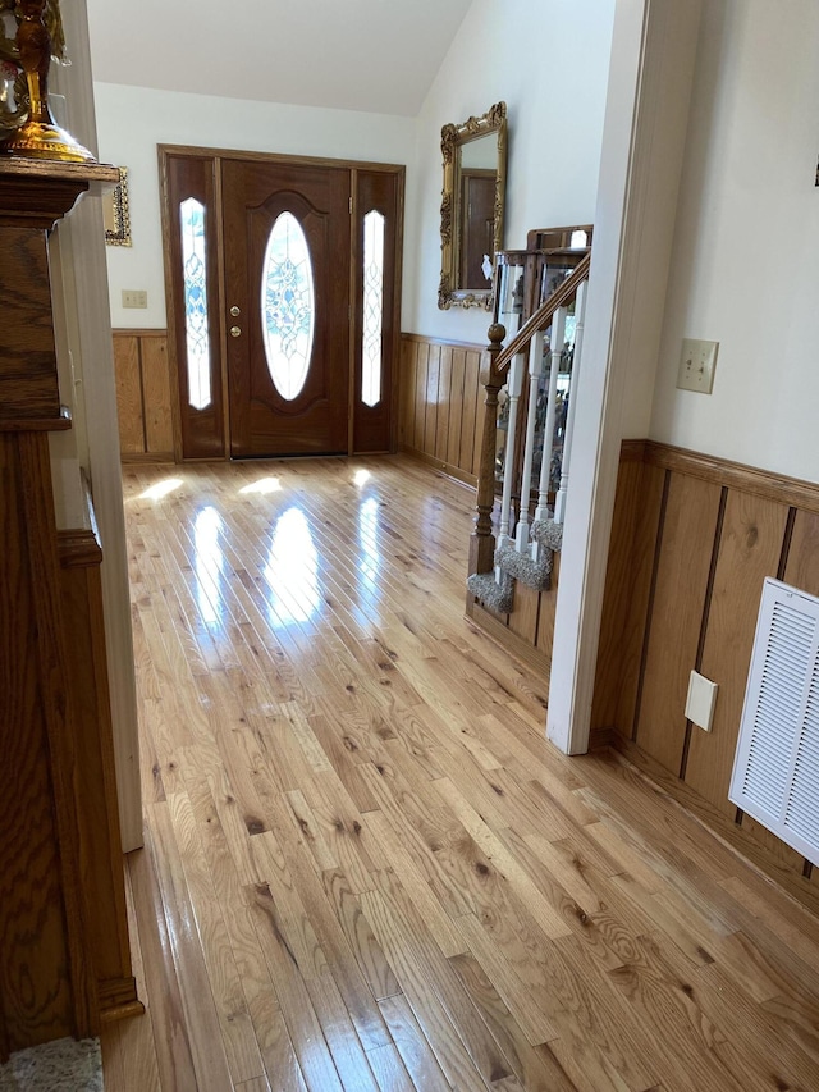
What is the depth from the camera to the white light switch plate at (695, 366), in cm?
198.3
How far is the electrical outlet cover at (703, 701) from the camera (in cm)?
204.3
